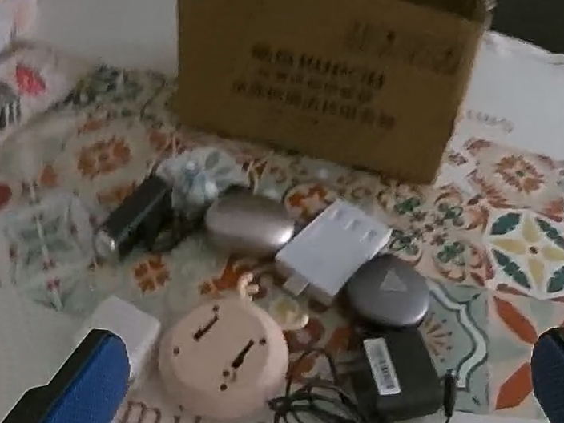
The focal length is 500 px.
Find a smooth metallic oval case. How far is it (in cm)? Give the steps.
Pixel: (250, 227)
Endpoints: (205, 216), (294, 232)
Size in the image = √((294 − 205)² + (232 − 216)²) = 90 px
Actual size ≈ 6.2 cm
Depth = focal length × actual size / size in the image = 500 × 6.2 / 90 = 34.4 cm
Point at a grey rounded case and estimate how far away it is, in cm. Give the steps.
Pixel: (390, 292)
Endpoints: (358, 268), (419, 325)
Size in the image = √((419 − 358)² + (325 − 268)²) = 83 px
Actual size ≈ 5.3 cm
Depth = focal length × actual size / size in the image = 500 × 5.3 / 83 = 31.9 cm
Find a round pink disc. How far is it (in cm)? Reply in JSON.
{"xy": [224, 360], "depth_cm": 24.5}
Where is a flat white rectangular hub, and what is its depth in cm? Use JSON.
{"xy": [334, 248], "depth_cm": 33.4}
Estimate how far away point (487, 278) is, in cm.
35.3
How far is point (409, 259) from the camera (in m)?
0.357
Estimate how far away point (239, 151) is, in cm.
42.2
